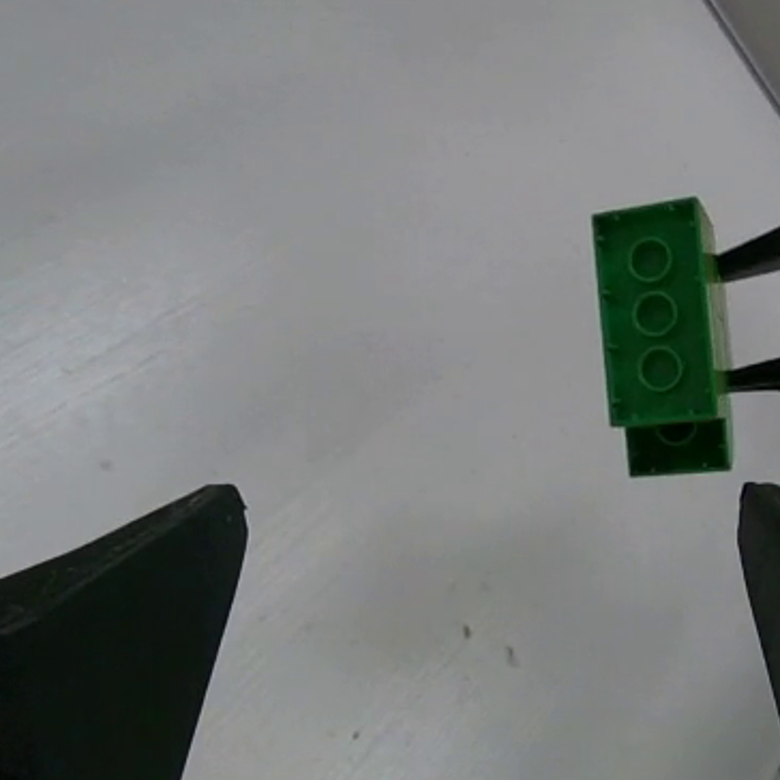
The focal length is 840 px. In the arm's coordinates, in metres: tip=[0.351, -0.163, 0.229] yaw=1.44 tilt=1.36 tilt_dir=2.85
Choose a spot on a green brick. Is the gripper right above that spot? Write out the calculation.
Green brick: at (663, 307)
Spot straight below the gripper: (161, 648)
Offset right in the image ≈ 0.077 m
Offset up in the image ≈ 0.078 m
Image right, in the arm's axes = (cos(yaw), sin(yaw)) = (cos(1.44), sin(1.44)) = (0.130, 0.991)
Image up, in the arm's axes = (-sin(yaw), cos(yaw)) = (-0.991, 0.130)
Move = offset right × image right + offset up × image up = 0.077 × (0.130, 0.991) + 0.078 × (-0.991, 0.130) = (-0.067, 0.086) m
Goal = tip + move = (0.351, -0.163) + (-0.067, 0.086) = (0.284, -0.077) m
Length of the move = √((-0.067)² + 0.086²) = 0.109 m
Lined up (within 0.02 m)? 0.109 ≥ 0.02, so no
